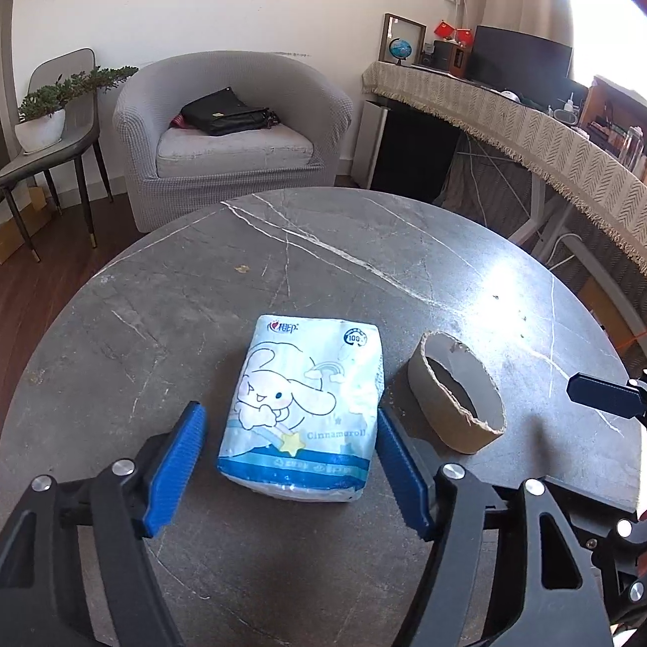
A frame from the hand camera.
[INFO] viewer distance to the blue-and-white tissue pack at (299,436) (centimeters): 10.1
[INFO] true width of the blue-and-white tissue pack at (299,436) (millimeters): 55
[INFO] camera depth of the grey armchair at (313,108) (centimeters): 78.3
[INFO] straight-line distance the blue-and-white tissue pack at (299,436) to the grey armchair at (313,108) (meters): 1.007
